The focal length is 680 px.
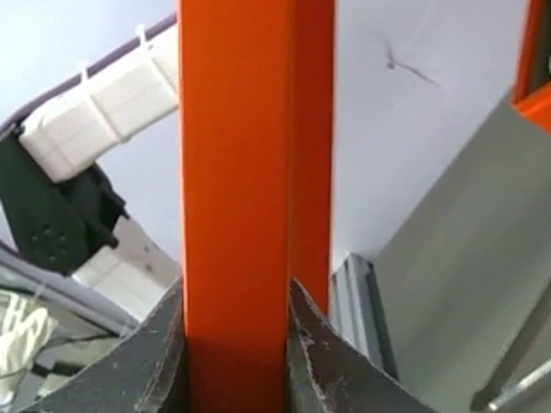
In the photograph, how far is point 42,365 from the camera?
0.92 m

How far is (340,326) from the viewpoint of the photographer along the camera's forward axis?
0.88 metres

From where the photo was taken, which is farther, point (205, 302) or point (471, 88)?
point (471, 88)

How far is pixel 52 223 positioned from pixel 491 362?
15.15 inches

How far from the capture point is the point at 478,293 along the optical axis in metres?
0.64

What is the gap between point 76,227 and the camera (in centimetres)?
54.8

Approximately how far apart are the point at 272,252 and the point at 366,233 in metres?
0.87

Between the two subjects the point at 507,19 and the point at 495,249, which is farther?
the point at 507,19

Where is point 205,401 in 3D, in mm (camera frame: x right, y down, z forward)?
(-11, 31, 108)

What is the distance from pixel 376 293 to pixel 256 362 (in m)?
0.77

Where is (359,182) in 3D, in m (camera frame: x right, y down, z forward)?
(0.115, -0.033, 0.929)

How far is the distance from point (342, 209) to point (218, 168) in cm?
85.6

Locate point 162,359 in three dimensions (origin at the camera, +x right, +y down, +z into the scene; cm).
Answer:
(-1.6, 2.2, 9.6)

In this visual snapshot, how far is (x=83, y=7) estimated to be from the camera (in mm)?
817

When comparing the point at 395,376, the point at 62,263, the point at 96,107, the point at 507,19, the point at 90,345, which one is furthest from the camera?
the point at 90,345

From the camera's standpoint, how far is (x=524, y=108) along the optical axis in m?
0.61

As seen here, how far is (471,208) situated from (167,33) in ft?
1.31

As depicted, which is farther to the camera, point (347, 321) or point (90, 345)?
point (90, 345)

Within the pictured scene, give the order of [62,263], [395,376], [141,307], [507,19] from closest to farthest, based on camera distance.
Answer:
[395,376]
[62,263]
[141,307]
[507,19]

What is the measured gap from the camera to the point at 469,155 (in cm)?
79.0

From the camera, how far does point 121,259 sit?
0.58 m

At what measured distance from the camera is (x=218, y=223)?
0.336 feet
